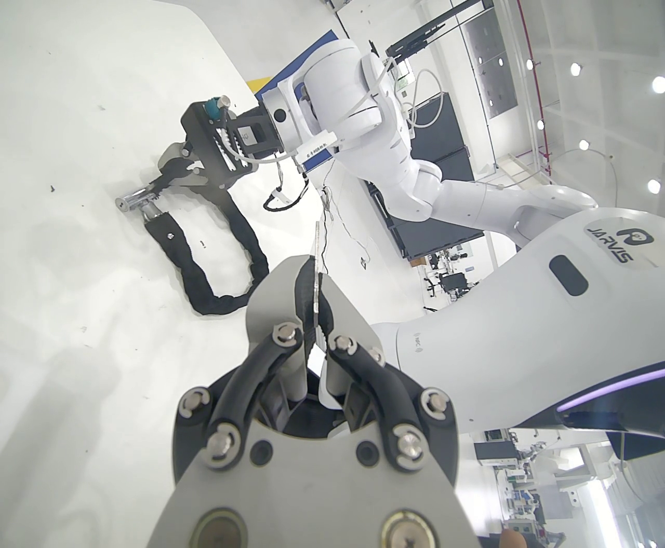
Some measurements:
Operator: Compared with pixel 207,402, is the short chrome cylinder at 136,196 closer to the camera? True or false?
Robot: False
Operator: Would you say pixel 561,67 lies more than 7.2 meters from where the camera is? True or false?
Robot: False
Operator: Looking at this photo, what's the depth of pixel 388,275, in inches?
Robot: 146 inches.
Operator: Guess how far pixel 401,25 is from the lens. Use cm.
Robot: Around 439 centimeters.
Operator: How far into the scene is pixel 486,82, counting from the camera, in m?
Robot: 4.47 meters from the camera.
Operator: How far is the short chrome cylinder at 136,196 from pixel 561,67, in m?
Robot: Approximately 6.44 meters.
